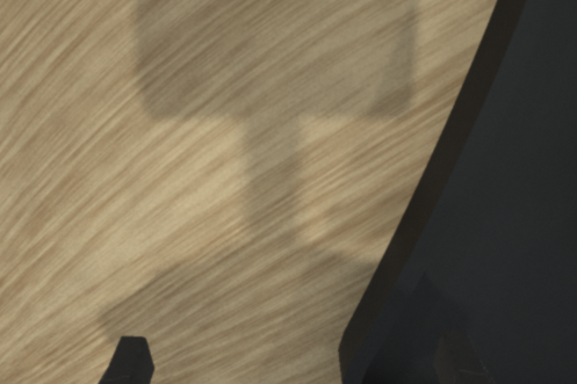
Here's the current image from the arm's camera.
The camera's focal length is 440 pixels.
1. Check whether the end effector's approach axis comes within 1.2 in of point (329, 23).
no
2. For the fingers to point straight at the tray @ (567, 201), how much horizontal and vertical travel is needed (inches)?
right 3, up 1
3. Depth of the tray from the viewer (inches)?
5
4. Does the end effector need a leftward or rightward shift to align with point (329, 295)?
right
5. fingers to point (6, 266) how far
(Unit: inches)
4
